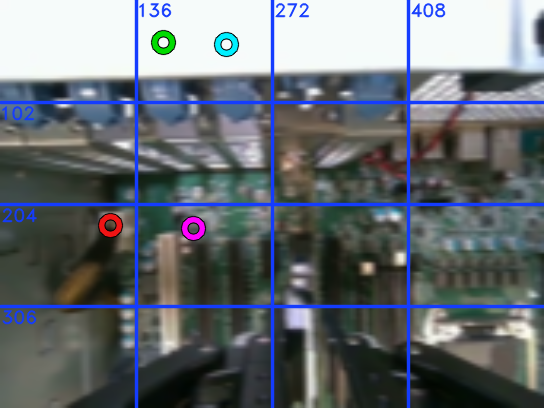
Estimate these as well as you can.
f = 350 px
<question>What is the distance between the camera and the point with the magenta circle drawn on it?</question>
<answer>22.0 cm</answer>
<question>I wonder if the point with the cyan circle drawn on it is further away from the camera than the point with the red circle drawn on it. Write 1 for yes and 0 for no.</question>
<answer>0</answer>
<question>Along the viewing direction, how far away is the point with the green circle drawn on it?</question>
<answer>6.8 cm</answer>
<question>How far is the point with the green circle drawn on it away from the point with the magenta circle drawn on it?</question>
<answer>16.1 cm</answer>
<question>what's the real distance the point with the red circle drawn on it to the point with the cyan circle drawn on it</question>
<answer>15.3 cm</answer>
